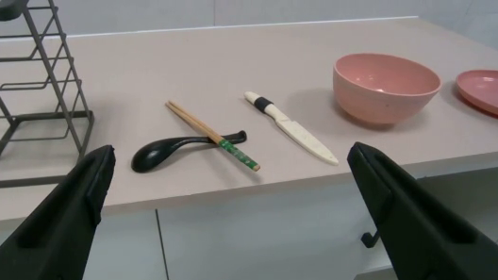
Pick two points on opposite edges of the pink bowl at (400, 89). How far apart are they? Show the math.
Real size ≈ 14.2 cm
Edges: (334, 89), (439, 89)
Apparent size = 439 - 334 = 105 px
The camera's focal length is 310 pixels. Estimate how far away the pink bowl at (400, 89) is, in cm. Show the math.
Depth = focal length * real size / apparent size = 310 * 14.2 / 105 = 41.9 cm
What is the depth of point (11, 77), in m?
0.582
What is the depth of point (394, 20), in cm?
89.6
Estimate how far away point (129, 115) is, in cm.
48.3
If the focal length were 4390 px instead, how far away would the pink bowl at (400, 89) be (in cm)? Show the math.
Depth = focal length * real size / apparent size = 4390 * 14.2 / 105 = 593.7 cm
